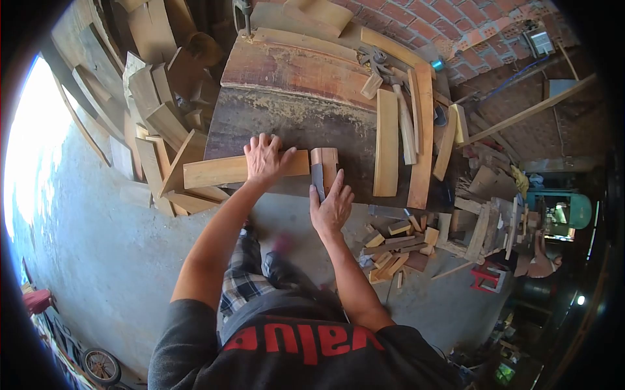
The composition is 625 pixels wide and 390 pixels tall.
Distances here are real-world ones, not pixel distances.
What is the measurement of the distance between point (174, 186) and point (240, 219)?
0.587 m

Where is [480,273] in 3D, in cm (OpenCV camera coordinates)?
(212.2, 98.3, 172.6)

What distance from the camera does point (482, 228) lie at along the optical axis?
1076 millimetres

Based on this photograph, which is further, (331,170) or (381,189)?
(381,189)

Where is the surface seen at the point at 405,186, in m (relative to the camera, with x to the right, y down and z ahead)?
(0.287, -0.029, 0.577)

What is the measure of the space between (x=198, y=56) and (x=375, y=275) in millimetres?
1813

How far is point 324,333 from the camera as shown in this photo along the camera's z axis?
0.235 metres

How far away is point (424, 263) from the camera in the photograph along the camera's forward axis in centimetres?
147.3

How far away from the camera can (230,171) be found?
1.496 feet

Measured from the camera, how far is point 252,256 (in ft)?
2.262

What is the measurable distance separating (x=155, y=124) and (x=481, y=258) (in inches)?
81.45

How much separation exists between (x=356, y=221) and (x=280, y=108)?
3.438 feet

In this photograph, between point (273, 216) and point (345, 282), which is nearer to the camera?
point (345, 282)

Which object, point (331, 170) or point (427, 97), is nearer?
point (331, 170)

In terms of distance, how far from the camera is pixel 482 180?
130.2 cm

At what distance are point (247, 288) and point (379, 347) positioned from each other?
39.1cm

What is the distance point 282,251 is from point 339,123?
86.3cm

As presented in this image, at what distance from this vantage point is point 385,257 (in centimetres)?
133.9

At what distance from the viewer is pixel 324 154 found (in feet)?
1.556

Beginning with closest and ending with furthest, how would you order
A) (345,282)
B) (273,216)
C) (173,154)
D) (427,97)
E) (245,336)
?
(245,336) < (345,282) < (427,97) < (173,154) < (273,216)

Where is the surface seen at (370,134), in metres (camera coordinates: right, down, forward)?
(0.172, -0.181, 0.561)

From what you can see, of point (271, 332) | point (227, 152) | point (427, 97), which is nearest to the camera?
point (271, 332)

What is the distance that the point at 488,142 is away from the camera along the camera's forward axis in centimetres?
133.6
